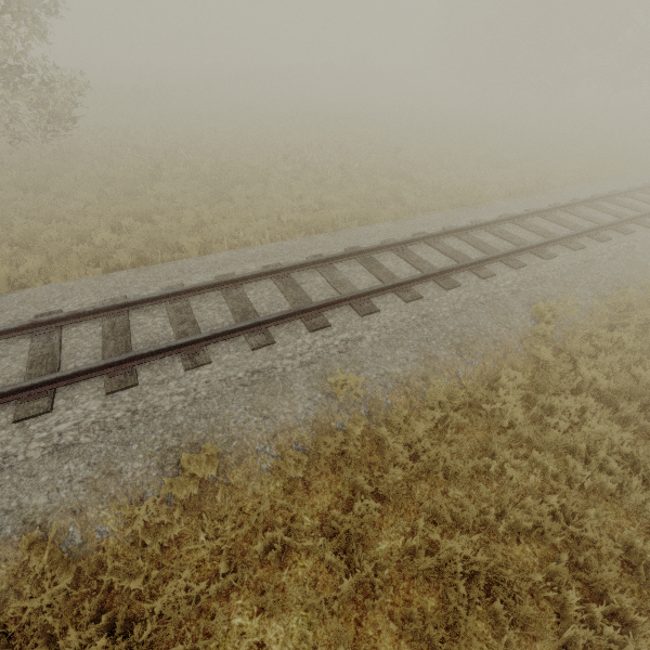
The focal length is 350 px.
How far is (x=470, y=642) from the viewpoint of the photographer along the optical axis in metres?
3.65

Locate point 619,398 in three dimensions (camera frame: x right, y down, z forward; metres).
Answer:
(4.96, 1.23, 5.91)

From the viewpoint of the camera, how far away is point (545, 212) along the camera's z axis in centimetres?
1099

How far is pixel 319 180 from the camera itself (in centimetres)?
1425

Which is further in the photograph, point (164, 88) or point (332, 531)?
point (164, 88)

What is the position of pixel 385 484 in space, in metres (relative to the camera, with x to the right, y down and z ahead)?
(0.75, 2.00, 4.41)

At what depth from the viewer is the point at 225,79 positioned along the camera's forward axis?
34148 millimetres

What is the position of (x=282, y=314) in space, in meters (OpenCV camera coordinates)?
(-0.77, -0.19, 6.22)

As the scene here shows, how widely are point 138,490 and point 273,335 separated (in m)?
2.95

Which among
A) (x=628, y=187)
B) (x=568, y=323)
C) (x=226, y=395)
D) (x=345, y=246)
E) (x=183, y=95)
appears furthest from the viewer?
(x=183, y=95)

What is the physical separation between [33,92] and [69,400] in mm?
13211

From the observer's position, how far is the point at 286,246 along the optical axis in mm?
9068

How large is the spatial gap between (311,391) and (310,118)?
24.1 m

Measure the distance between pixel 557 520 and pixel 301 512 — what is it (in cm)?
328

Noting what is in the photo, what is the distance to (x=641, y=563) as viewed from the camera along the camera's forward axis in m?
4.16

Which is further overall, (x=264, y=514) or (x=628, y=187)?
(x=628, y=187)

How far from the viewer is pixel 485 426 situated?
5686 mm

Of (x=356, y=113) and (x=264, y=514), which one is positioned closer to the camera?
(x=264, y=514)

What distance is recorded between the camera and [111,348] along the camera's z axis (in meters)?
5.64

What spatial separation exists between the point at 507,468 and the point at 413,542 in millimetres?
1746

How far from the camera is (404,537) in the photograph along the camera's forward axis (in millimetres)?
4385

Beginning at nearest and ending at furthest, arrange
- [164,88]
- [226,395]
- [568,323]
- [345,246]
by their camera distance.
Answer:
[226,395]
[568,323]
[345,246]
[164,88]

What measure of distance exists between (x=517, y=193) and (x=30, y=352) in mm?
15206
